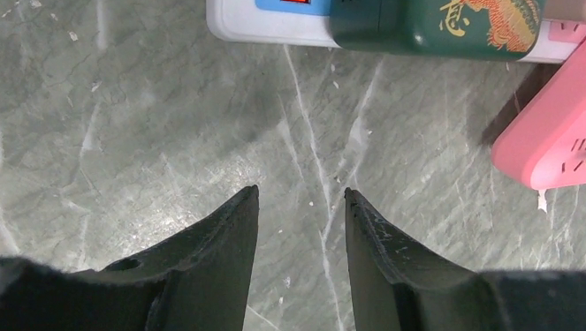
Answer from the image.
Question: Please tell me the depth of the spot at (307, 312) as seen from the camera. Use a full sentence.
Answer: The camera sees the spot at (307, 312) at a depth of 24.0 centimetres.

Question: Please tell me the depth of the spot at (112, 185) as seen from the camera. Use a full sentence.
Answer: The camera sees the spot at (112, 185) at a depth of 17.8 centimetres.

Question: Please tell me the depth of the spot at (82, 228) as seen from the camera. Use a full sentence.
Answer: The camera sees the spot at (82, 228) at a depth of 17.9 centimetres.

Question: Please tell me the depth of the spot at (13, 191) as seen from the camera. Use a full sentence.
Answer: The camera sees the spot at (13, 191) at a depth of 16.5 centimetres.

